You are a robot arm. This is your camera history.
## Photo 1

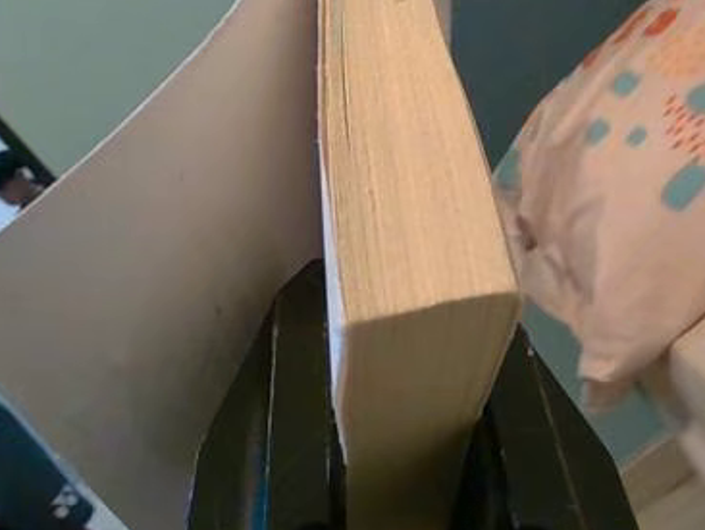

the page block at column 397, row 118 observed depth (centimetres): 7.3
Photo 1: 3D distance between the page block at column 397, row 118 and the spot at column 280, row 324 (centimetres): 2.3
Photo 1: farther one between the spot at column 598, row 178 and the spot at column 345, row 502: spot at column 598, row 178
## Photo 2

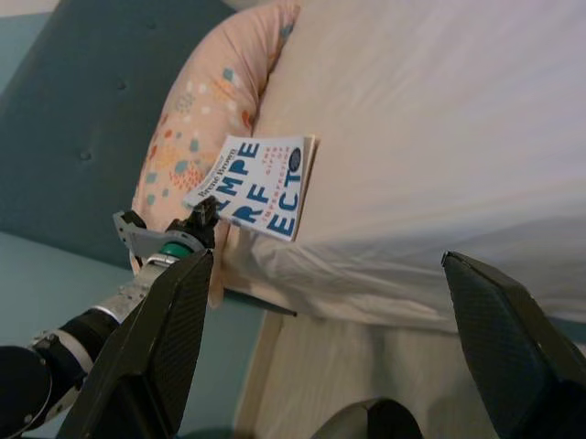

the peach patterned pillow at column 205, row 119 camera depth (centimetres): 68.6
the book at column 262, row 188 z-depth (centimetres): 49.4
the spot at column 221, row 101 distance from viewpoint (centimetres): 70.0
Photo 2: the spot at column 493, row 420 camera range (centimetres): 8.3
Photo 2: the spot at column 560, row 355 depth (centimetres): 6.9
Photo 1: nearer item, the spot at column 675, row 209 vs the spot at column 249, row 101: spot at column 249, row 101
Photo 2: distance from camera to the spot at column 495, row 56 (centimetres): 23.2
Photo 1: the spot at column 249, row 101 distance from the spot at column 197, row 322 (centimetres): 2.6
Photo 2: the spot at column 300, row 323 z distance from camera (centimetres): 113.0
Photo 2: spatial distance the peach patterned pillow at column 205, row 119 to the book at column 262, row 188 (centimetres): 26.9
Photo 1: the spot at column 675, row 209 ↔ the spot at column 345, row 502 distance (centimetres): 55.5
